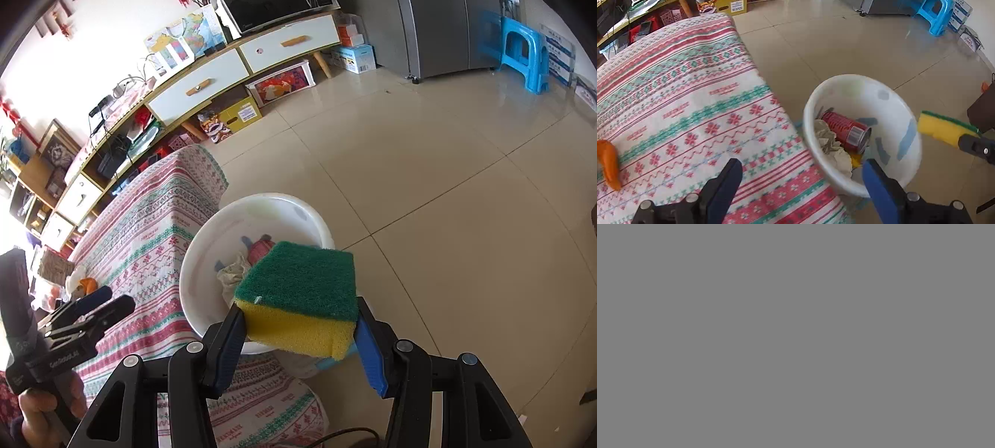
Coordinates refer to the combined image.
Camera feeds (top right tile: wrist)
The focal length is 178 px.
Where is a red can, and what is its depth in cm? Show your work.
Location: (845, 129)
Opposite edges: (838, 141), (849, 118)
Apparent size = sqrt((849 - 838)^2 + (141 - 118)^2) = 25 px
Real size ≈ 4.3 cm
Distance from the camera = focal length * real size / apparent size = 178 * 4.3 / 25 = 30.6 cm
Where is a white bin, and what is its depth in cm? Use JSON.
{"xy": [896, 105], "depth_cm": 27.5}
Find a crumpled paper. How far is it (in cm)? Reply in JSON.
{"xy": [833, 148], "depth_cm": 26.9}
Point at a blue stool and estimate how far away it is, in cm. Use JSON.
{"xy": [937, 7], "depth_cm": 128.8}
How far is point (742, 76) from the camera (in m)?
0.232
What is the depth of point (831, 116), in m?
0.308
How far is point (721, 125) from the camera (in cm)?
18.6
